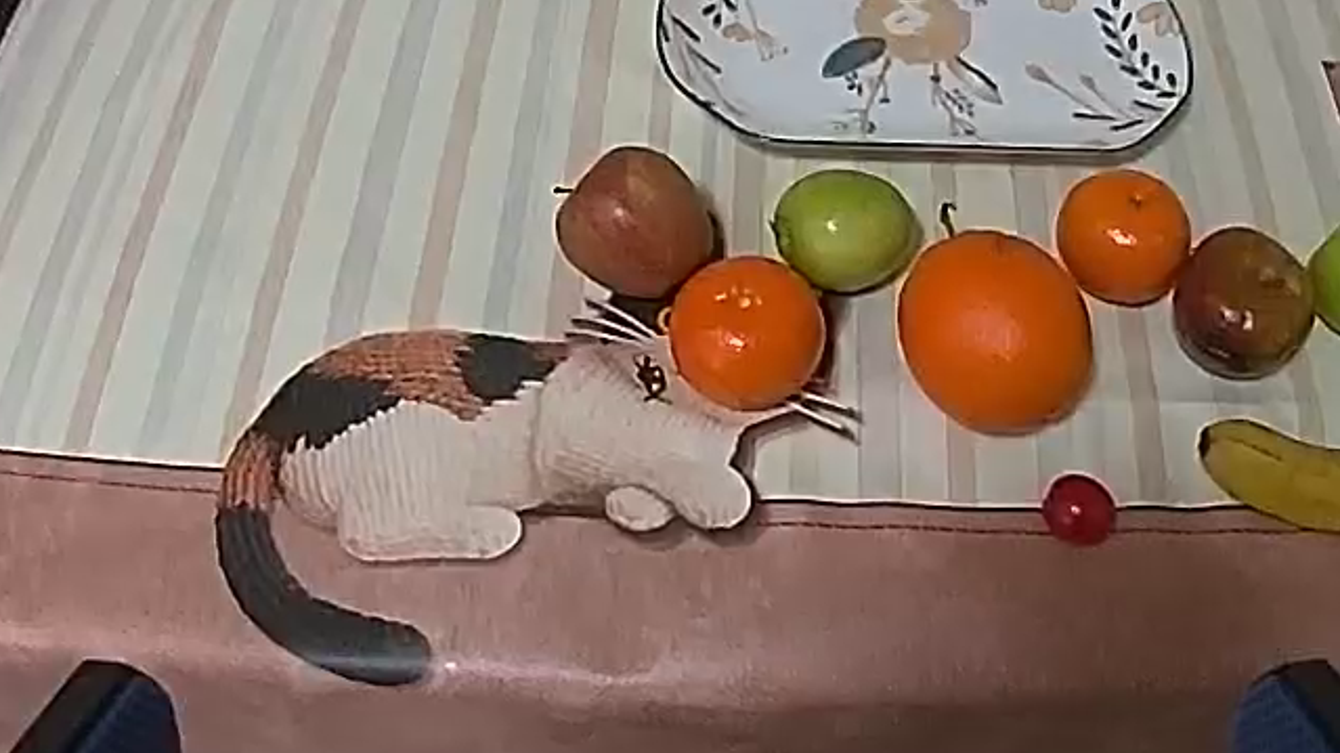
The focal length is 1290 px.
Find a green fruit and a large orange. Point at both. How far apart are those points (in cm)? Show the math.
Green fruit: at (848, 227), depth ≈ 55.7 cm
Large orange: at (999, 351), depth ≈ 50.7 cm
Gap across the image ≈ 7.6 cm
Depth gap = 55.7 − 50.7 = 5.0 cm
Distance = √(gap across the image² + depth gap²) = √(7.6² + 5.0²) = 9.1 cm
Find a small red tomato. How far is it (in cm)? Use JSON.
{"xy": [1081, 512], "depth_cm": 50.8}
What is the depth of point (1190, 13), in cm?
69.2
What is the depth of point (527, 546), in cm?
52.4
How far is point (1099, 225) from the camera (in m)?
0.56
